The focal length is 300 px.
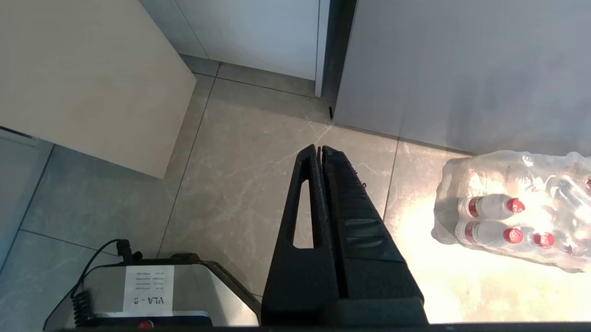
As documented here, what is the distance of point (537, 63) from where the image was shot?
416 millimetres

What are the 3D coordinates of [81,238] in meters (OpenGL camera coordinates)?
(-0.578, -0.191, -0.784)

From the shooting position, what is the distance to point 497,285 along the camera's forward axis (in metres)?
0.721

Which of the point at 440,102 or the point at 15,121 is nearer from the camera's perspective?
the point at 15,121

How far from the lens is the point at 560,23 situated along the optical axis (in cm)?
34.9

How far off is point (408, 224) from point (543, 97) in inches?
15.55

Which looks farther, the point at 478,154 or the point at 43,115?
the point at 478,154

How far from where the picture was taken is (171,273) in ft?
1.906

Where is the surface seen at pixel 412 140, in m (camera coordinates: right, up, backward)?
(0.306, 0.071, -0.787)

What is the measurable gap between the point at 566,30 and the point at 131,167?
75.3 cm

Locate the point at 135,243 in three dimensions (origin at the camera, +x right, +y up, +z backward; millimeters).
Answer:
(-427, -201, -779)

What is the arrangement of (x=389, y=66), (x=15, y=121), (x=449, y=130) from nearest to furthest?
(x=15, y=121), (x=389, y=66), (x=449, y=130)

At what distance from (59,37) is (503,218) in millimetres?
848

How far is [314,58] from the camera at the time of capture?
2.164 ft

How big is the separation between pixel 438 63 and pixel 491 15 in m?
0.108

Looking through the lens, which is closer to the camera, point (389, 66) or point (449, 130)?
point (389, 66)

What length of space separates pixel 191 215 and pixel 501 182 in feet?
2.437

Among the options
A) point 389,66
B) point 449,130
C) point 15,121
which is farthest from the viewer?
point 449,130

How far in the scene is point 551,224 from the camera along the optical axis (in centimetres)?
62.5

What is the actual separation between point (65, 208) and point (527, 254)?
3.809 feet

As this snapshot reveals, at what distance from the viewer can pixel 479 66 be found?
0.449m

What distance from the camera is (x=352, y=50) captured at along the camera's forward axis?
0.488 m

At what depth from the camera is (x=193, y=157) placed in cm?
80.7
